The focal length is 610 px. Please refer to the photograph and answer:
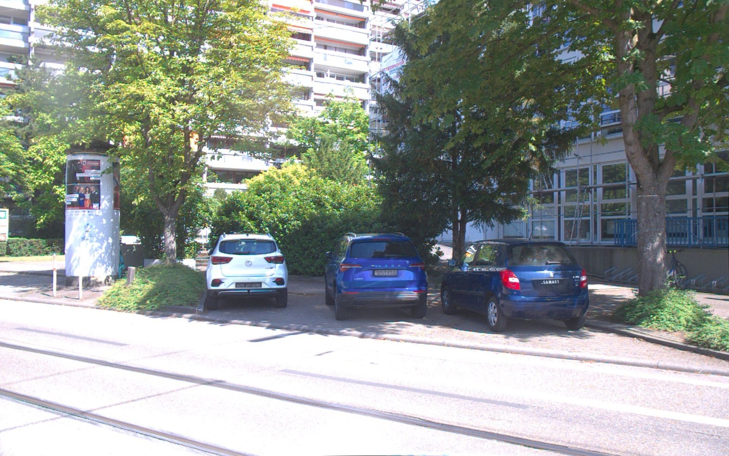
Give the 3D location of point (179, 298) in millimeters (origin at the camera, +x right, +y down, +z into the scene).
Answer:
(-4180, 1549, 13447)

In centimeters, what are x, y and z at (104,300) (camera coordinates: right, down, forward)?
(-629, 172, 1450)

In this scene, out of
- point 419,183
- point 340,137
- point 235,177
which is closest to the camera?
point 419,183

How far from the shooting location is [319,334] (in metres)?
10.2

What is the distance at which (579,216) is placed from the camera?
2288 cm

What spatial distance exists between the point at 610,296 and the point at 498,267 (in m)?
6.60

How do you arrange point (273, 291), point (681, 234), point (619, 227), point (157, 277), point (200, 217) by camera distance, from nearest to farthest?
point (273, 291)
point (157, 277)
point (681, 234)
point (619, 227)
point (200, 217)

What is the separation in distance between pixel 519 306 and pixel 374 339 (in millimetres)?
2379

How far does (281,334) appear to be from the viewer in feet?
33.3

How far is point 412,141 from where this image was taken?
15.9 metres

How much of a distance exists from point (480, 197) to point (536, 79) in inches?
134

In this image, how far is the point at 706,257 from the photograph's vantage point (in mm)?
17697

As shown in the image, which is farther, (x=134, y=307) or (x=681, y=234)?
(x=681, y=234)

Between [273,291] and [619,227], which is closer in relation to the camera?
[273,291]

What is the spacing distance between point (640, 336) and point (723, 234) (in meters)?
9.82

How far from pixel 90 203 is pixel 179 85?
465 cm

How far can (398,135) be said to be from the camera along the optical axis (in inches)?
697

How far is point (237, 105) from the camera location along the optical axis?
53.9 ft

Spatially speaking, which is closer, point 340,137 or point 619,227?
point 619,227

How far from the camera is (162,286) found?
45.3 feet

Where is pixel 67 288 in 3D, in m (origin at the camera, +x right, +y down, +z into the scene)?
(-8.80, 1.76, 17.76)

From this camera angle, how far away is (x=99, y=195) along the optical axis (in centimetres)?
1875

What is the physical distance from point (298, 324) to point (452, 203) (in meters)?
6.96
